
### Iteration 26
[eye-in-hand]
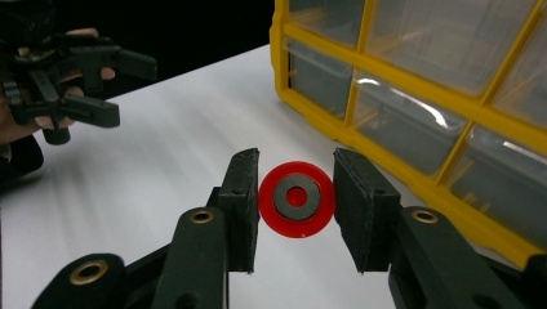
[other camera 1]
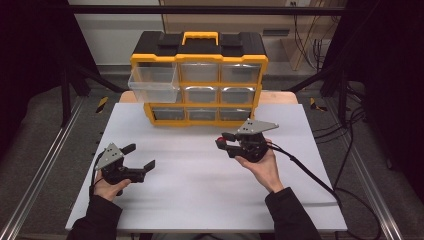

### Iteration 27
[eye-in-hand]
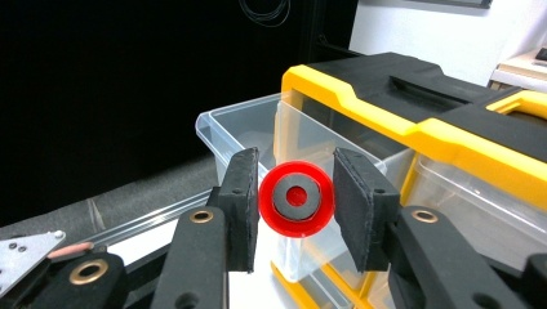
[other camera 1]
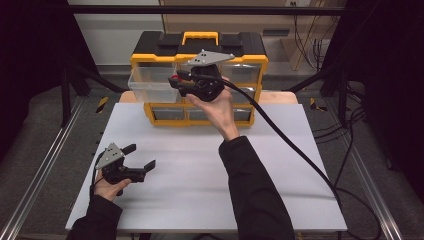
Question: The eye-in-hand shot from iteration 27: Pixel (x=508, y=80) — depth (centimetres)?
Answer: approx. 106.2cm

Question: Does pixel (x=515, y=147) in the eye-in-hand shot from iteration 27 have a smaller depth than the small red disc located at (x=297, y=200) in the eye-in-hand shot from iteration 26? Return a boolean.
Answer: false

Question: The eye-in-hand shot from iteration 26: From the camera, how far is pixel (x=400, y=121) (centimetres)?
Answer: approx. 28.3cm

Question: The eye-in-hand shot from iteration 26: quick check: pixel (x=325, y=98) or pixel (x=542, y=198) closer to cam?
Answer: pixel (x=542, y=198)

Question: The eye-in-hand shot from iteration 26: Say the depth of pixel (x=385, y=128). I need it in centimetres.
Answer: approx. 30.4cm

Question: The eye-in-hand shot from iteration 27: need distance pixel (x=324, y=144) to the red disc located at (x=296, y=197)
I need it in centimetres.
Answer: approx. 13.7cm

